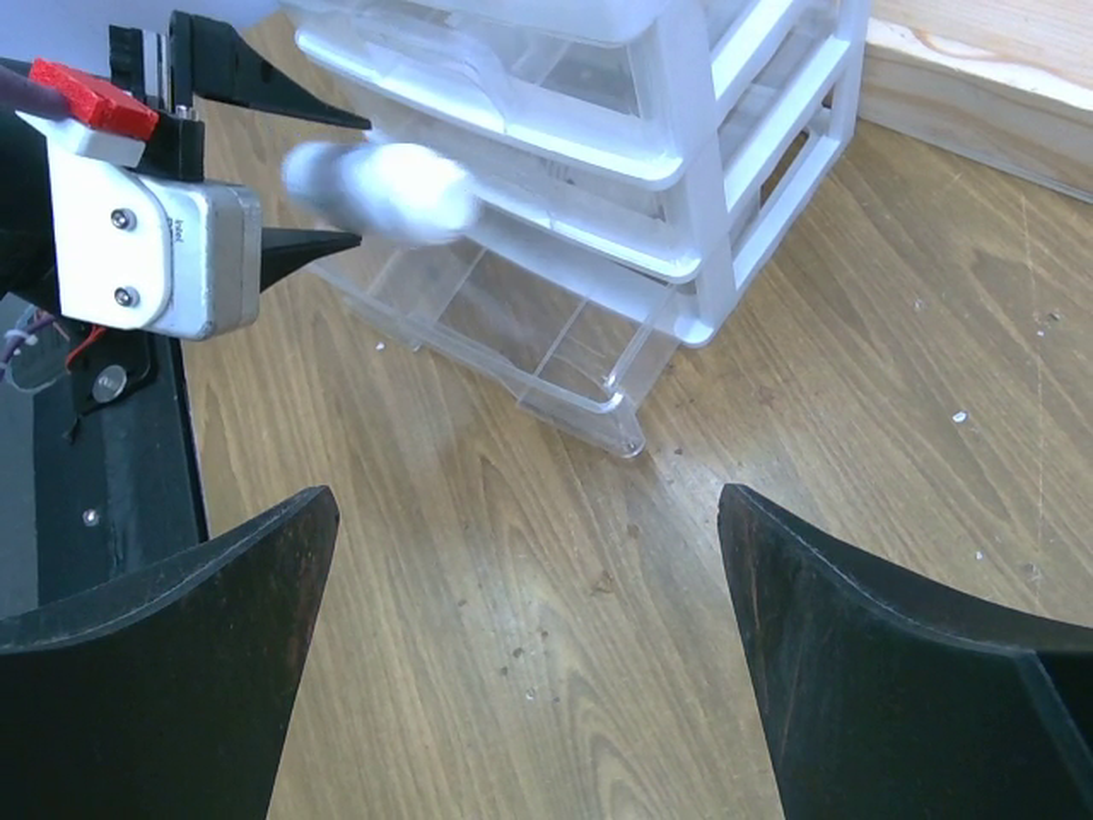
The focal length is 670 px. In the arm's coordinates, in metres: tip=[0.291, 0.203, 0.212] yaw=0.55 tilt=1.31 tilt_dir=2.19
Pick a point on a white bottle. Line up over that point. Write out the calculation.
White bottle: at (400, 192)
Where the gripper would land: (652, 617)
Error right in the picture ~ -0.068 m
Error up in the picture ~ 0.150 m
Picture right, in the arm's axes = (cos(yaw), sin(yaw)) = (cos(0.55), sin(0.55)) = (0.853, 0.523)
Picture up, in the arm's axes = (-sin(yaw), cos(yaw)) = (-0.523, 0.853)
Move = error right * picture right + error up * picture up = -0.068 * (0.853, 0.523) + 0.150 * (-0.523, 0.853) = (-0.136, 0.092) m
Goal = tip + move = (0.291, 0.203) + (-0.136, 0.092) = (0.155, 0.295) m
Length of the move = sqrt((-0.136)**2 + 0.092**2) = 0.164 m
Already lined up (within 0.02 m)? 0.164 >= 0.02, so no
